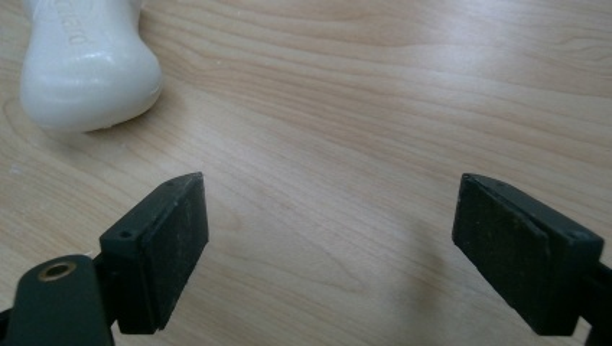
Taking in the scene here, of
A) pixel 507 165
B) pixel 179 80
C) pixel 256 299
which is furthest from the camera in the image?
pixel 179 80

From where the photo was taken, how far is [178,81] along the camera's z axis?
0.477 feet

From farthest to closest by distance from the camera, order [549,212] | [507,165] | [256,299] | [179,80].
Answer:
[179,80], [507,165], [256,299], [549,212]

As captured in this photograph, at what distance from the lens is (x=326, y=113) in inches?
5.36

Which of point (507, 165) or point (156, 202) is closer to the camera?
point (156, 202)

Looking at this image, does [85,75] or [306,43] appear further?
[306,43]

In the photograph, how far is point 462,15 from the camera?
0.163 m

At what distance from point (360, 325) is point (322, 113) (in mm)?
84

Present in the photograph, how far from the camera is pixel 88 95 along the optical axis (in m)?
0.112

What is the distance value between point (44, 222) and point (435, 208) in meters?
0.146

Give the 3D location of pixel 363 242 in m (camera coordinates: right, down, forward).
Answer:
(0.020, 0.025, 0.111)

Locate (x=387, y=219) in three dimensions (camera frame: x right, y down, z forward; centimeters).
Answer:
(3.0, 1.7, 11.5)

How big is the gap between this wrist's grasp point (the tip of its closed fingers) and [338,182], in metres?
0.011

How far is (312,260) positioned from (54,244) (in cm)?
9.3

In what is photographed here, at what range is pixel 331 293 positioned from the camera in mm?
104

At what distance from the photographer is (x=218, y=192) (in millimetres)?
120

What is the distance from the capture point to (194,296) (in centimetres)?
10.4

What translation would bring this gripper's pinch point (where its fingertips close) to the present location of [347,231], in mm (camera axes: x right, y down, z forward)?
(6, 15, 1)

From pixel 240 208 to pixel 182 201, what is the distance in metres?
0.039

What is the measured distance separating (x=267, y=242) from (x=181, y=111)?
0.071 m

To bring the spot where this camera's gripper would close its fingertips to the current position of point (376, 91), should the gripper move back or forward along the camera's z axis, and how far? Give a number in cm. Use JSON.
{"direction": "forward", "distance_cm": 2.9}

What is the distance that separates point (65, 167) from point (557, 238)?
0.528ft

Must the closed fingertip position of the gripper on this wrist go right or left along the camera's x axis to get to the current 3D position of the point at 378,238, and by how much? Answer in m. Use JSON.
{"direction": "right", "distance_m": 0.017}

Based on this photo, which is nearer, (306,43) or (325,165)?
(325,165)

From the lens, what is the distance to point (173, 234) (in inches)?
2.93

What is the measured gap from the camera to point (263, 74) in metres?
0.146

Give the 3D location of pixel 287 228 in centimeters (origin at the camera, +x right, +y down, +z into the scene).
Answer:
(-0.6, 2.0, 11.4)
